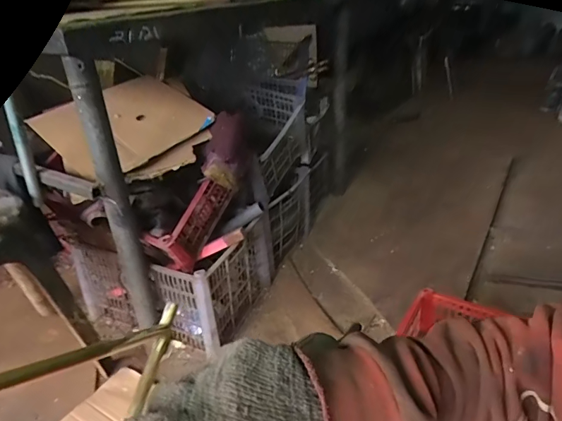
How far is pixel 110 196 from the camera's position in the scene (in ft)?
2.46

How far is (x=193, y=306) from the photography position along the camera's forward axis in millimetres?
897

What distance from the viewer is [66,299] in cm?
80.8

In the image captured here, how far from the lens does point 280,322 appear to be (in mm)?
1047

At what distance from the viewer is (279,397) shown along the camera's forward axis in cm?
26.3

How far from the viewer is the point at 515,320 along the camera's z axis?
13.41 inches

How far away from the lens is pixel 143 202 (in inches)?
33.96

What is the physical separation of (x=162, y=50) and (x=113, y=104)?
1.48 m

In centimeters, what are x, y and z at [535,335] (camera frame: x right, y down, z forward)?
(20.2, 10.0, 32.4)

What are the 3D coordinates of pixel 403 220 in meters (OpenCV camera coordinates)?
(0.483, 0.040, 1.609)

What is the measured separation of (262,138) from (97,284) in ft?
2.19

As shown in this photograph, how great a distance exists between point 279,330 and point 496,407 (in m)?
0.75

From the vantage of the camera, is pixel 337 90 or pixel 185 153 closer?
pixel 185 153

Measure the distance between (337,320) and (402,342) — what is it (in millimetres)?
758

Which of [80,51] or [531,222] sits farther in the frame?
[531,222]

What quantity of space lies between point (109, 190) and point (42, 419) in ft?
1.61

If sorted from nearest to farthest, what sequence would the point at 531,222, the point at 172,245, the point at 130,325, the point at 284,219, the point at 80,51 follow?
the point at 80,51 < the point at 172,245 < the point at 130,325 < the point at 284,219 < the point at 531,222

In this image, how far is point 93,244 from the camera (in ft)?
3.12

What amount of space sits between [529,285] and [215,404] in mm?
1146

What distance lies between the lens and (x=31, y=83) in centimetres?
160.3

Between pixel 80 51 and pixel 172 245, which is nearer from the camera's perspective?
pixel 80 51

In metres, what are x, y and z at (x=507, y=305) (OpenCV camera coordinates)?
(0.622, 0.260, 1.118)

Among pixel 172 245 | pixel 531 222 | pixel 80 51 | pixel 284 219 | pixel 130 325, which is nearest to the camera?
pixel 80 51
